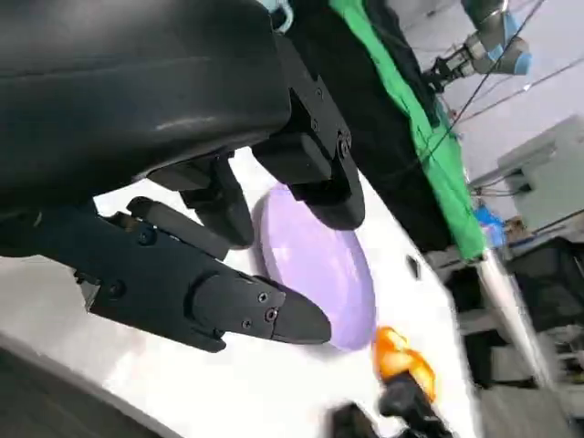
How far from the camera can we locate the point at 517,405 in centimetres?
354.2

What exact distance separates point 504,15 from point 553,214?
2.252ft

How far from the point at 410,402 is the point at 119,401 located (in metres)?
0.207

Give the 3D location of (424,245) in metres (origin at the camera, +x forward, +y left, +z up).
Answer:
(1.056, -0.376, -0.076)

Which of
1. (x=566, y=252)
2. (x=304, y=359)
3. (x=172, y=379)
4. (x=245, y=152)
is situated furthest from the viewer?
(x=566, y=252)

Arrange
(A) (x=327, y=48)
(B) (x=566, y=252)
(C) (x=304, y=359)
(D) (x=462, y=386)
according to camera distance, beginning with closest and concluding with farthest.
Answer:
(C) (x=304, y=359) → (D) (x=462, y=386) → (A) (x=327, y=48) → (B) (x=566, y=252)

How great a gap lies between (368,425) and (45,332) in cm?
27.6

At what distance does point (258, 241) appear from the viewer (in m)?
0.345

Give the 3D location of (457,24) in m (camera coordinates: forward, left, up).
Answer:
(1.826, -0.826, 1.013)

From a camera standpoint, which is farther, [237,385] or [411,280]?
[411,280]

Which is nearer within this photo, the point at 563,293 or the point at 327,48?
the point at 327,48

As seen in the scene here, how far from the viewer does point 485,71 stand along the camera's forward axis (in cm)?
129.6

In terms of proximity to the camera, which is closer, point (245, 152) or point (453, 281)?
point (245, 152)

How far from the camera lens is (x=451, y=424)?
1.788ft

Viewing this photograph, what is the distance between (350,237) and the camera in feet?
1.562

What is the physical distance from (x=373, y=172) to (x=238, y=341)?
74.4cm

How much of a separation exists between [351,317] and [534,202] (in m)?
1.263

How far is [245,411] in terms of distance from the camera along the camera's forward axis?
0.252 metres

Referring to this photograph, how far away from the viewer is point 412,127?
0.865 m

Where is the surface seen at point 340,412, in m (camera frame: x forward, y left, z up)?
(0.332, -0.041, -0.180)

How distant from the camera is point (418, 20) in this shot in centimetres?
187.2

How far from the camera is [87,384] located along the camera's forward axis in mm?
185

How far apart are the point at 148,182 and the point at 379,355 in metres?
0.328
